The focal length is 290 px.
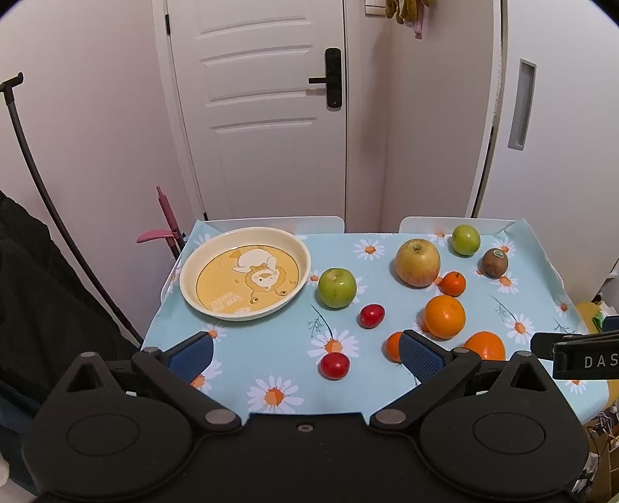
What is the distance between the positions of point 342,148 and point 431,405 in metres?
1.342

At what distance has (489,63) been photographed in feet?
1.152

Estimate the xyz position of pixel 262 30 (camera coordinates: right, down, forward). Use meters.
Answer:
(-0.180, -0.992, 0.897)

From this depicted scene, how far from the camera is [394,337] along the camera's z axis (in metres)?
0.326

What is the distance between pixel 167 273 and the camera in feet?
4.016

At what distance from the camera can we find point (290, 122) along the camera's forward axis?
1183 mm

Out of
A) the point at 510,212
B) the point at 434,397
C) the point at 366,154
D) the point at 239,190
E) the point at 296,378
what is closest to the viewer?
the point at 434,397

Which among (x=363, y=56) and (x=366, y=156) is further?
(x=366, y=156)

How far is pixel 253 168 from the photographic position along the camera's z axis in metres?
1.341

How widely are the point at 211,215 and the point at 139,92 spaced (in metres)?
0.796

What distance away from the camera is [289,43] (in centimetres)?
94.0

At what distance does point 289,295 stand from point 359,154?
110.0cm

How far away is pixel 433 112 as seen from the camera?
0.667m

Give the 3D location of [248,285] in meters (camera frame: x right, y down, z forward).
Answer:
(-0.088, 0.027, 0.435)

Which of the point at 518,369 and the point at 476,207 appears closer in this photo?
the point at 518,369

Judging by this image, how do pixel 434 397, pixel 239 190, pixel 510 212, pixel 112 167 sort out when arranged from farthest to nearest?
1. pixel 239 190
2. pixel 112 167
3. pixel 510 212
4. pixel 434 397

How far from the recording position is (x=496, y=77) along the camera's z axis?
1.188 ft

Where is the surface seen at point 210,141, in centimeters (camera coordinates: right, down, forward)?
(-45.8, -60.8, 124.4)

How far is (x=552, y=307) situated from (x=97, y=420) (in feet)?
1.877

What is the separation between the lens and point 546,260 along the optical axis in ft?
1.282

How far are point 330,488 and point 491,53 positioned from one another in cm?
62.0

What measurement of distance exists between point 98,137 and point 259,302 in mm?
823

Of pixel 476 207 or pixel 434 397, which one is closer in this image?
pixel 434 397
